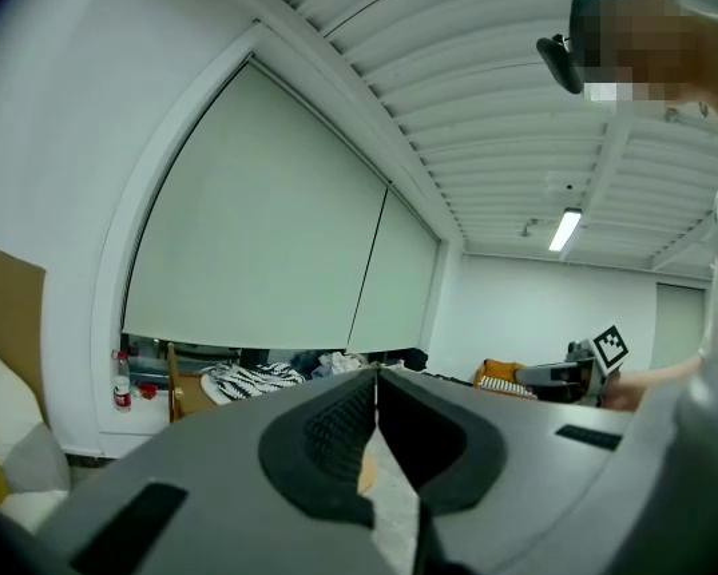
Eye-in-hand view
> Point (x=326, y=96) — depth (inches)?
47
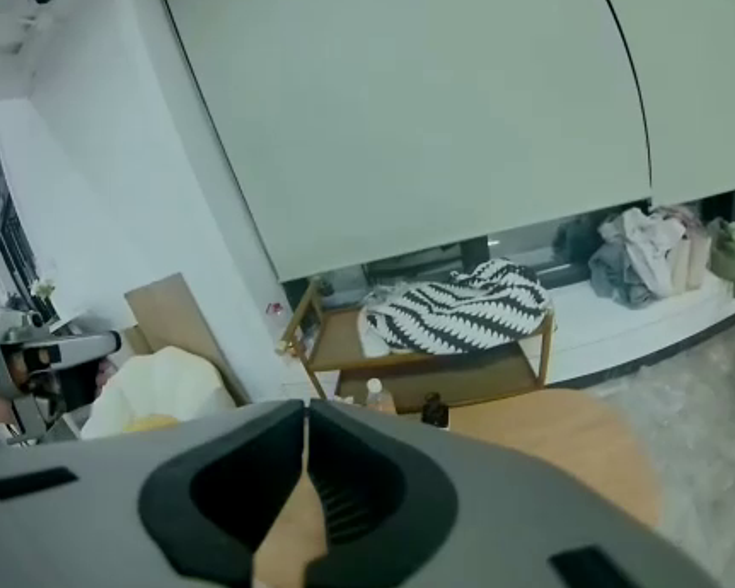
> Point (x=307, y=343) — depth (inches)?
50
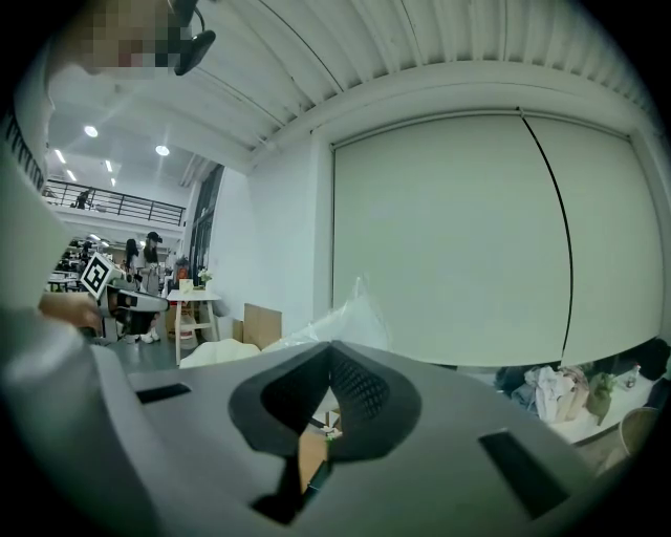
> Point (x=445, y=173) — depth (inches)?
35
